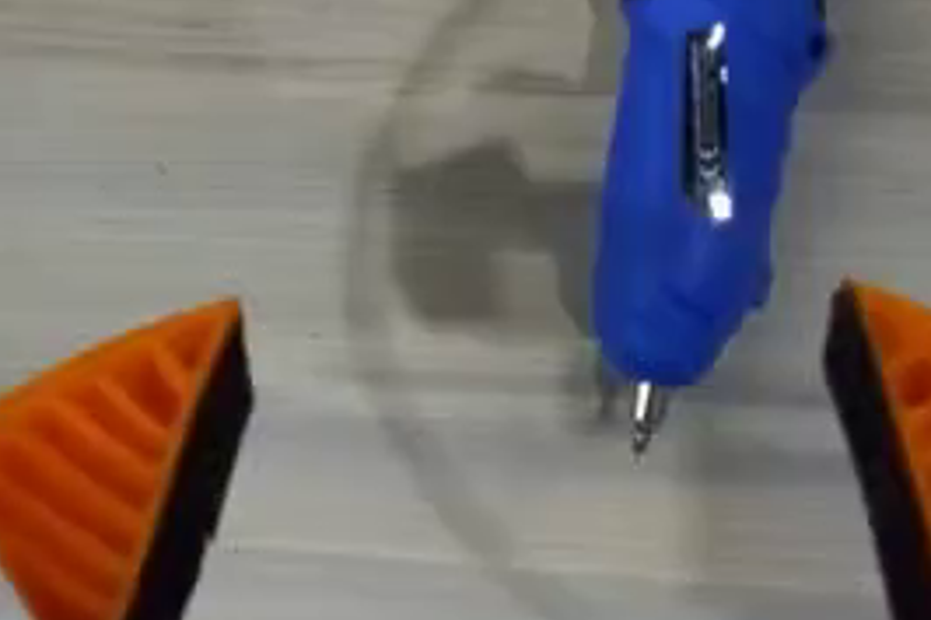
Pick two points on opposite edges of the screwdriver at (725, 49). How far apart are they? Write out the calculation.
Physical size ≈ 5.1 cm
Opposite edges: (623, 35), (821, 62)
Size in the image = √((821 - 623)² + (62 - 35)²) = 200 px
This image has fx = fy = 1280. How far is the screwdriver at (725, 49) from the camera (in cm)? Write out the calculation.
Distance = focal length × physical size / size in the image = 1280 × 5.1 / 200 = 32.6 cm
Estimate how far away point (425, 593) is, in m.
0.399
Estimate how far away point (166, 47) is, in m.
0.370
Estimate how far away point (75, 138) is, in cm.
37.7
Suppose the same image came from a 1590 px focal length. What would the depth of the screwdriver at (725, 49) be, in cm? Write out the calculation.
Distance = focal length × physical size / size in the image = 1590 × 5.1 / 200 = 40.5 cm
